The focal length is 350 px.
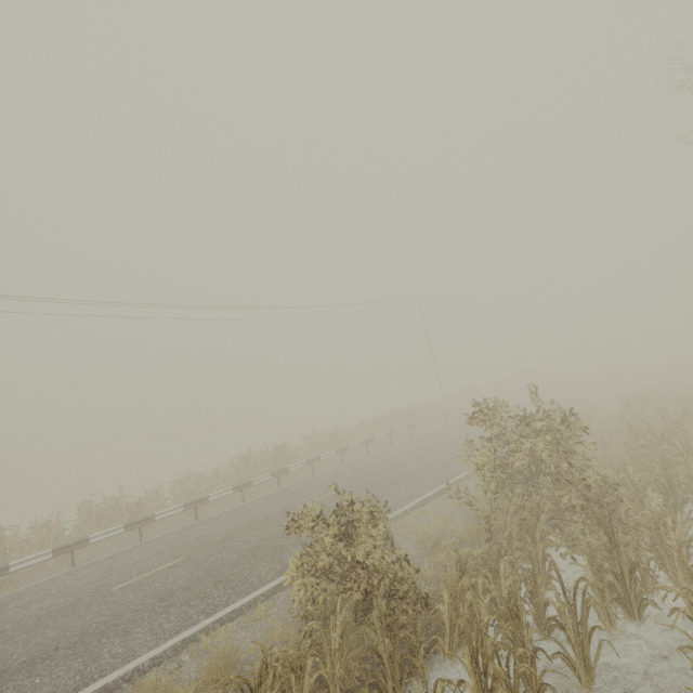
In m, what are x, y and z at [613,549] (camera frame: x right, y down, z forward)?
(4.62, 3.52, 6.00)

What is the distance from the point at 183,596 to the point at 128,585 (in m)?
2.19

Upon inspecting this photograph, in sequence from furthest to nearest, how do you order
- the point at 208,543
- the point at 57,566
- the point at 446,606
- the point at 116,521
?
the point at 116,521 → the point at 57,566 → the point at 208,543 → the point at 446,606

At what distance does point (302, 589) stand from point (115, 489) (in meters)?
30.6

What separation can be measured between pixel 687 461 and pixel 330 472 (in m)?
13.3

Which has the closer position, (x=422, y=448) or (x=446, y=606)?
(x=446, y=606)

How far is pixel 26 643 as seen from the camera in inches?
295

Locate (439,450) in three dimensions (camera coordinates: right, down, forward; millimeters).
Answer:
(4684, 5287, 17531)

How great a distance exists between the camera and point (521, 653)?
432 cm

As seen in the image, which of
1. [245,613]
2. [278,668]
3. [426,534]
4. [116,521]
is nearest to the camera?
[278,668]

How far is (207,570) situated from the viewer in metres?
9.35

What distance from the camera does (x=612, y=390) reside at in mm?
27047

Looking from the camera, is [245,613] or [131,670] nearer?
[131,670]

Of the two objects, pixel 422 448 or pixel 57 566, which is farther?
pixel 422 448

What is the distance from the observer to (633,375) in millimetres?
33188

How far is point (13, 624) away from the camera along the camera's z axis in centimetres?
838

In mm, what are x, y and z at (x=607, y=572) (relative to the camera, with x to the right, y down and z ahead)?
(4761, 4110, 6309)

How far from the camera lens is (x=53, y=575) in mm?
11531

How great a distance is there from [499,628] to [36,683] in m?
8.34
